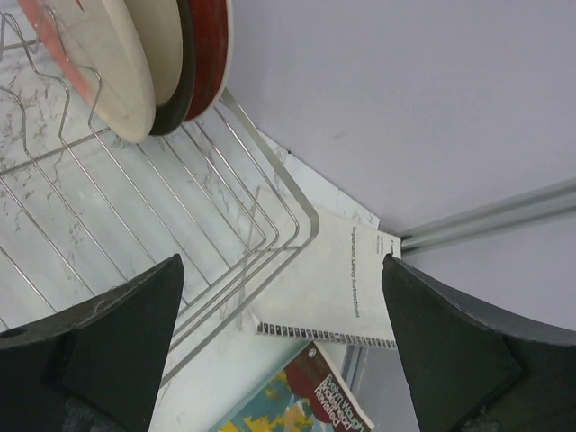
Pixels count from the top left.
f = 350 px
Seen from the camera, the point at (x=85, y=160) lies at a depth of thirty-six centimetres.
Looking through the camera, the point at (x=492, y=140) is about thirty-eight centimetres away.
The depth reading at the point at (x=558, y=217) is forty centimetres.
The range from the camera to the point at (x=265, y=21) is thirty-six centimetres.
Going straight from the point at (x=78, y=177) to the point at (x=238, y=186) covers eighteen centimetres.
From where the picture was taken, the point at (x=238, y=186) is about forty-five centimetres away.
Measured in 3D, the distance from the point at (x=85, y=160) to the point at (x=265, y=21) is twenty-three centimetres.
